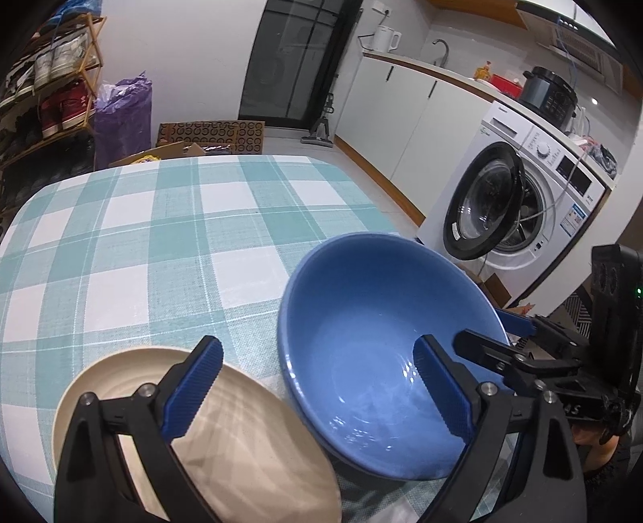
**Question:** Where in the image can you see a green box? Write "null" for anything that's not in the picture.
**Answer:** null

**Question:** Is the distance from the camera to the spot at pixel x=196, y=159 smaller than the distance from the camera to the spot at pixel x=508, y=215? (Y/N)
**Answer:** Y

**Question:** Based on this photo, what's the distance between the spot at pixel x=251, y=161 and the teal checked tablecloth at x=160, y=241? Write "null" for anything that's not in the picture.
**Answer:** Somewhere around 25.1 cm.

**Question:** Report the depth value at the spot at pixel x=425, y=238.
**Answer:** Roughly 117.7 cm from the viewpoint.

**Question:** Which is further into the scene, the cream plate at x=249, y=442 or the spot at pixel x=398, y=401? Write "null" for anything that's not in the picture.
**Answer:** The farther one is the spot at pixel x=398, y=401.

